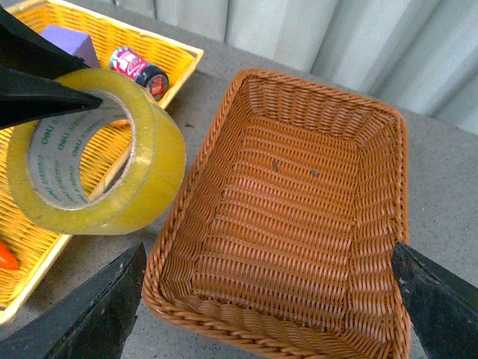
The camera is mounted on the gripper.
1. If I push the tape from its right side, will it move toward the centre or away from the centre of the photo?
away from the centre
2. To get closer to the tape, which way should the gripper slide sideways in the camera's view, left or right?
left
